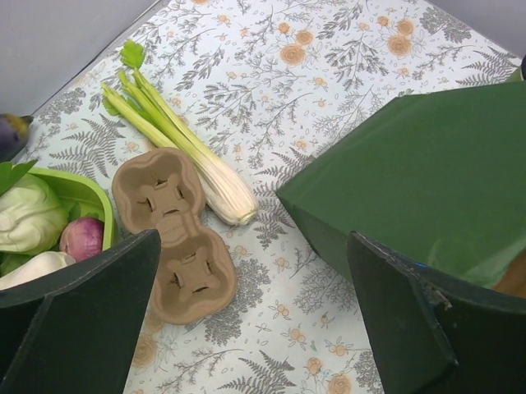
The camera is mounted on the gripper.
[request] Work out how far the green vegetable tray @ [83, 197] is from the camera's viewpoint. Roughly is fine.
[reply] 423mm
[request] Could you tell me how far to the left or right the green vegetable tray is from the fingers? Roughly is fine.
[reply] 229mm to the left
